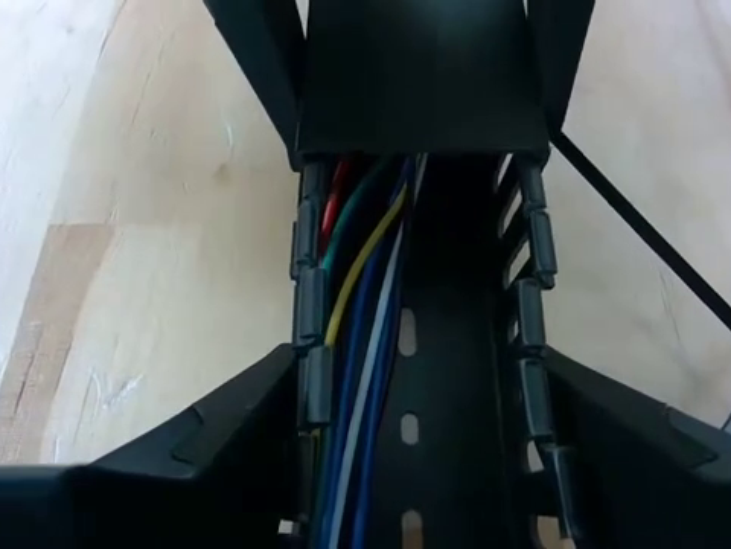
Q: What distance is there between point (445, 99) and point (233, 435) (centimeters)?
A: 7.1cm
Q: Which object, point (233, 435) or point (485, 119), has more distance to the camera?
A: point (485, 119)
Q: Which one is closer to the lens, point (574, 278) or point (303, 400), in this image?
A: point (303, 400)
